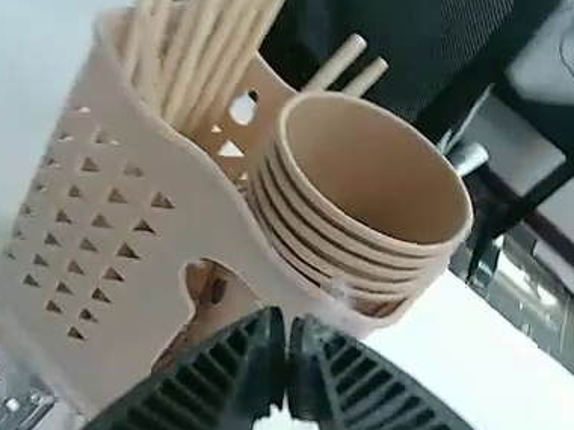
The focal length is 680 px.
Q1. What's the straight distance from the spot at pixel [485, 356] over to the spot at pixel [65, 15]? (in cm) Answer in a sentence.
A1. They're about 38 centimetres apart.

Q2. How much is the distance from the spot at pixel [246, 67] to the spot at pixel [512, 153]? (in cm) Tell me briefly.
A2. Straight line: 166 centimetres.

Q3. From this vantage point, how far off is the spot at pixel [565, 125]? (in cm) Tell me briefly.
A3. Roughly 148 centimetres from the viewpoint.

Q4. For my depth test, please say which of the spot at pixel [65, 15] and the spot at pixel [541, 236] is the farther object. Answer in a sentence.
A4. The farther one is the spot at pixel [541, 236].

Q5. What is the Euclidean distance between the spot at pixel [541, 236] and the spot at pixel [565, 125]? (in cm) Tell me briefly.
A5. Roughly 61 centimetres in a straight line.

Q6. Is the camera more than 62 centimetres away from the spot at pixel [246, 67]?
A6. Nope.

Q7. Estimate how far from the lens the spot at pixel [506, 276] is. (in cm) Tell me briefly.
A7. 183 centimetres.

